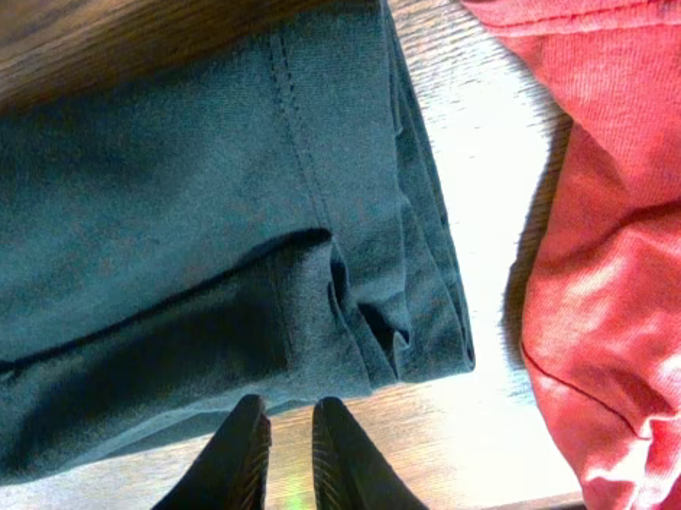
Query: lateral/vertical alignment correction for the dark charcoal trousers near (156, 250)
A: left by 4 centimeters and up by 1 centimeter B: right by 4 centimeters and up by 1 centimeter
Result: A
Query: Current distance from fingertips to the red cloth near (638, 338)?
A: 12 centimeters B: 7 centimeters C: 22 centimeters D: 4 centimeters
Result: A
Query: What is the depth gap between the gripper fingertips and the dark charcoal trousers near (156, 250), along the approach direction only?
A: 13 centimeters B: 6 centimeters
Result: B
